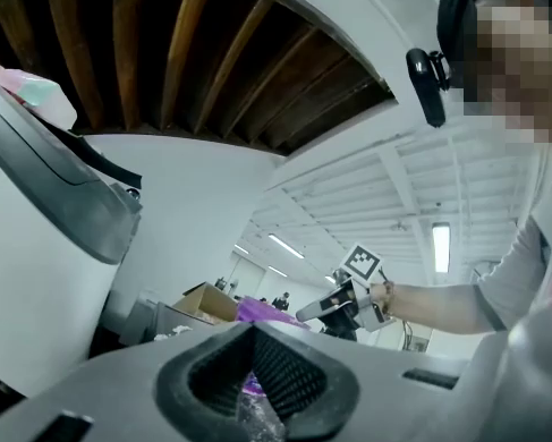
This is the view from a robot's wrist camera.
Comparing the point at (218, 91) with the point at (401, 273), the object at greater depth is the point at (401, 273).
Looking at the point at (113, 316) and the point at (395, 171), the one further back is the point at (395, 171).
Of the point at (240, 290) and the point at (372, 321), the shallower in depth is the point at (372, 321).
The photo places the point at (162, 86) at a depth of 75 centimeters.
